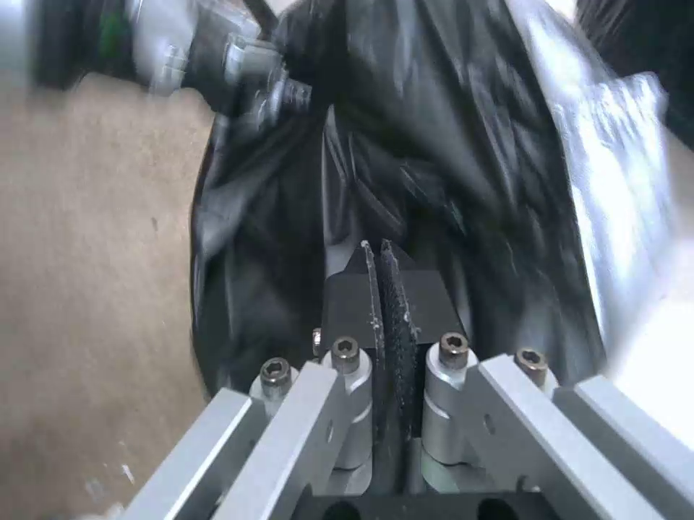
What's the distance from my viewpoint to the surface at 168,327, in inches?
20.8 in
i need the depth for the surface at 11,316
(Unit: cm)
48.9 cm
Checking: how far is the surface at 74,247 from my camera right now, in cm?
54.9 cm
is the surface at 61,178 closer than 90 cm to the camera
yes
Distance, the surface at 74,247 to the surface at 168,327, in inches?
7.3 in
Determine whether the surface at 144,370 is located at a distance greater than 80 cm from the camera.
no
